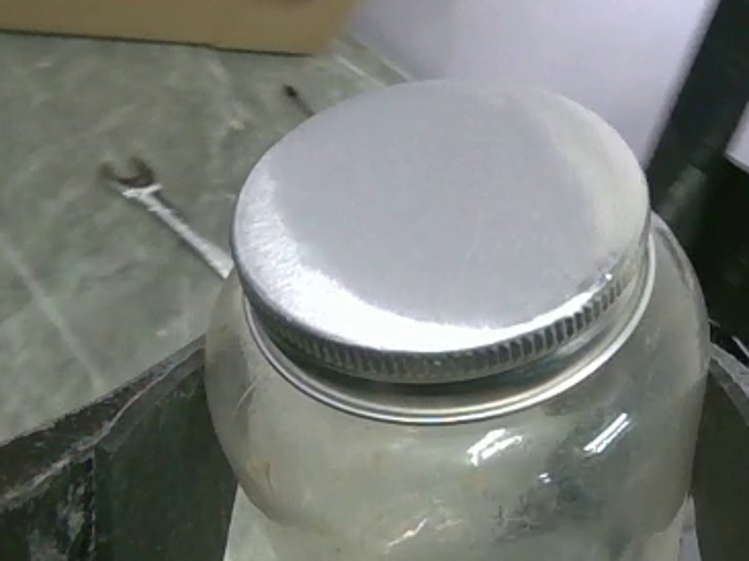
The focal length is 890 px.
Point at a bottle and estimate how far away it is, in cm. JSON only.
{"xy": [455, 340], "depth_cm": 9.7}
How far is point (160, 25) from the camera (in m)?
0.645
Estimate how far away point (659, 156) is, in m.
0.247
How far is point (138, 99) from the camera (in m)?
0.623
